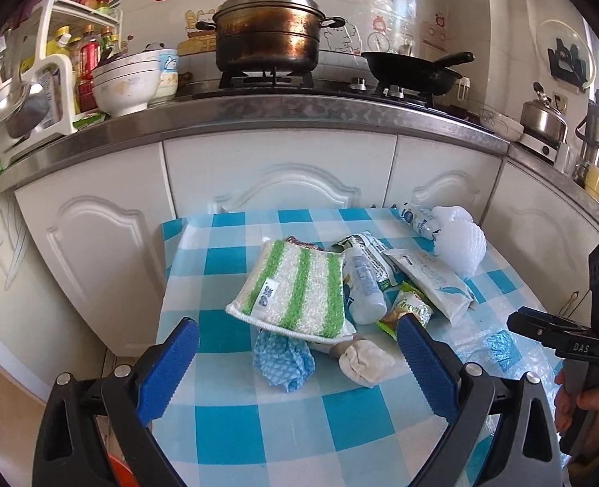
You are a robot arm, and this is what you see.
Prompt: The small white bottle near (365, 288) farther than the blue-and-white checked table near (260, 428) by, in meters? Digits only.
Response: 0.09

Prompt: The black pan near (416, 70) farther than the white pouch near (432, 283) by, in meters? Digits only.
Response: 0.18

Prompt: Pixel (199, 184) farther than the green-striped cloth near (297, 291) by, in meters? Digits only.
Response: 0.17

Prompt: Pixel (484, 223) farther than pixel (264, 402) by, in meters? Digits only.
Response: 0.43

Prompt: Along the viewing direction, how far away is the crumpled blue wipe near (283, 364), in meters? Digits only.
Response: 0.18

